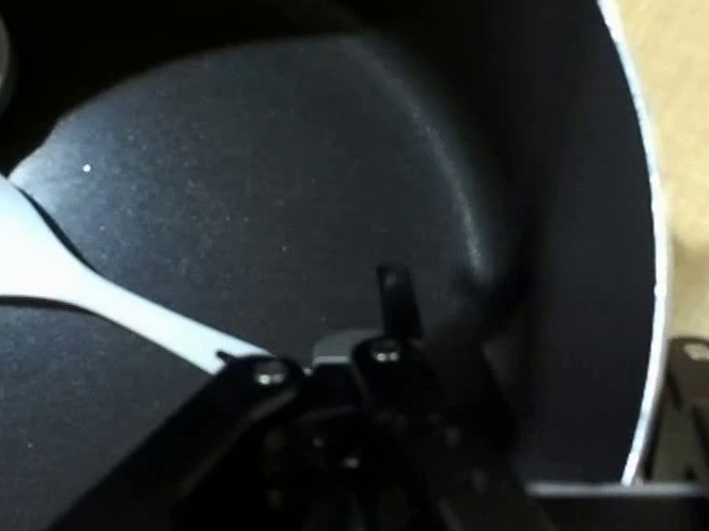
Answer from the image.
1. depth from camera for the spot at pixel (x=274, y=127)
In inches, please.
Roughly 8.0 inches.
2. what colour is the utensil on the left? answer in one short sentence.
the utensil is white.
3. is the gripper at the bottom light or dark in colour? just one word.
dark
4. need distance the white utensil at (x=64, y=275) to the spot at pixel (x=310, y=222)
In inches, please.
Roughly 2.5 inches.
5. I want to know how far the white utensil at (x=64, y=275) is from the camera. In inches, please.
Roughly 7.7 inches.
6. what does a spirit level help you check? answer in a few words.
whether a surface is level
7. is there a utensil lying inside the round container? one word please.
yes
